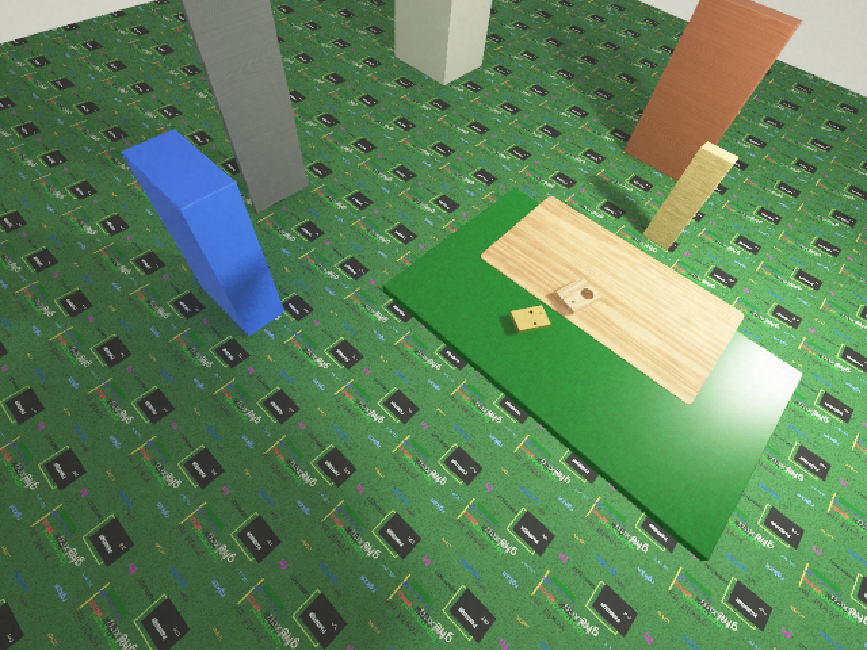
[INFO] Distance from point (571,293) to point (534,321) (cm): 15.0 cm
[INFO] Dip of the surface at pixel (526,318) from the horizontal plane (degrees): 2 deg
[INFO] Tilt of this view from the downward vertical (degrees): 33 deg
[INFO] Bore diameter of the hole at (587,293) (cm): 3.8 cm
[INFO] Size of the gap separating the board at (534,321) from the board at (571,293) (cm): 6.4 cm
